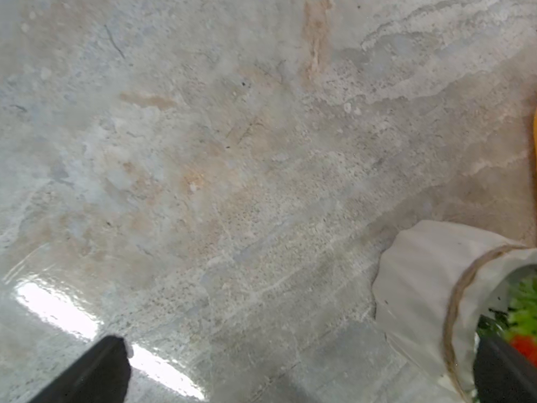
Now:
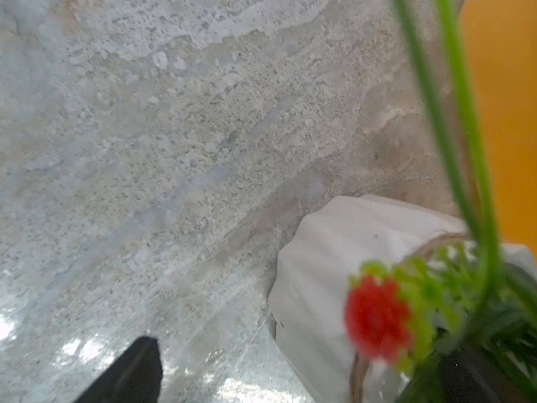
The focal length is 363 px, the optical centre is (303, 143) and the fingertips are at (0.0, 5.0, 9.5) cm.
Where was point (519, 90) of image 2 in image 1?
out of view
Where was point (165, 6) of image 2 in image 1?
[354, 76]
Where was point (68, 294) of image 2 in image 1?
[279, 239]
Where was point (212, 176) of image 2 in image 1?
[365, 184]
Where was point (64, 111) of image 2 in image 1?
[294, 130]
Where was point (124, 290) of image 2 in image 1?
[307, 245]
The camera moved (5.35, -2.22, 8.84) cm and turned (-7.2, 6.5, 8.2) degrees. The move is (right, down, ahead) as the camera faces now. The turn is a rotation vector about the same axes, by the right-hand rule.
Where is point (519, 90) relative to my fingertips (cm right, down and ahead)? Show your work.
In image 1: out of view, so can't triangulate
Depth ≈ 16.0 cm
Right of the camera = (x - centre x) · depth / focal length = (519 - 303) · 16.0 / 363 = 9.5 cm
Down from the camera = (y - centre y) · depth / focal length = (90 - 143) · 16.0 / 363 = -2.3 cm
Offset = (right, down, depth) - fingertips = (9.5, -2.3, 16.0) - (0.0, 5.0, 9.5) = (9.5, -7.3, 6.5) cm
Between the fingers? no
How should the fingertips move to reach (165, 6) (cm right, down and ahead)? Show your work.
In image 1: (354, 76)
Lens distortion: small
With the camera's turn undone = (354, 76) rotated by (7.2, -6.5, -8.2) degrees = (300, 24)
Disparity in x = 300 - 165 = 135 px
Pixels from centre = 300 - 303 = -3 px
Depth = (focal length · move right - pixels from centre · move ahead) / disparity = (363 · 5.35 - (-3) · 8.84) / 135 = (1942.05 - (-26.52)) / 135 = 1968.57 / 135 = 14.6 cm
Right of the camera ≈ -5.5 cm
Down from the camera ≈ -5.2 cm
Offset = (right, down, depth) - fingertips = (-5.5, -5.2, 14.6) - (0.0, 5.0, 9.5) = (-5.5, -10.2, 5.1) cm
Between the fingers? no
